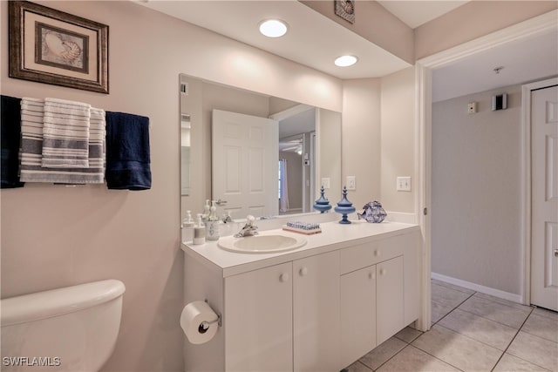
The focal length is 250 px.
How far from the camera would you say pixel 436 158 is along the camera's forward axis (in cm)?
306

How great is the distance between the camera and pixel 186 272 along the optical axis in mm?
1430

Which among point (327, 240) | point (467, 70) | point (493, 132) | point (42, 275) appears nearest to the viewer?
point (42, 275)

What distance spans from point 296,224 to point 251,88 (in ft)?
3.20

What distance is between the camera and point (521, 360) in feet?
5.48

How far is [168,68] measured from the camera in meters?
1.41

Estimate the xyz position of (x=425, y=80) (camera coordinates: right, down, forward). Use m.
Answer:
(1.15, -0.83, 2.00)

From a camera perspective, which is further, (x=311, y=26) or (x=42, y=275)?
(x=311, y=26)

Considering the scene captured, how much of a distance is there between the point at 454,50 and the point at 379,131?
2.47 ft

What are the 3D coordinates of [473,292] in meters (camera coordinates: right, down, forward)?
(2.08, 1.14, 2.73)

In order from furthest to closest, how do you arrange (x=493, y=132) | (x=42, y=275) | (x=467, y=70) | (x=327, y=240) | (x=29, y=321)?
(x=493, y=132)
(x=467, y=70)
(x=327, y=240)
(x=42, y=275)
(x=29, y=321)

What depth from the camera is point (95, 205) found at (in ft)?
3.94

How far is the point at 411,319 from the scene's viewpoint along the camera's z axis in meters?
1.93

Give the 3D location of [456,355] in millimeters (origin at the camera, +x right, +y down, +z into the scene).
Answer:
(1193, 1144, 1715)

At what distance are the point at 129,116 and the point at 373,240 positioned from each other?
154 centimetres

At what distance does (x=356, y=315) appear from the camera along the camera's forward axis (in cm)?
151

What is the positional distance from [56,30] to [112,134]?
0.48 metres

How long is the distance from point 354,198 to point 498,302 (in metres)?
1.80

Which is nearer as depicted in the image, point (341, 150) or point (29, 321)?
point (29, 321)

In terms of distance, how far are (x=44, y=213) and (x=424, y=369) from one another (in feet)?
7.29

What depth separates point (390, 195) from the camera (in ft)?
7.26

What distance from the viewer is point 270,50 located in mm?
1777

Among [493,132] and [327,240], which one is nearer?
[327,240]
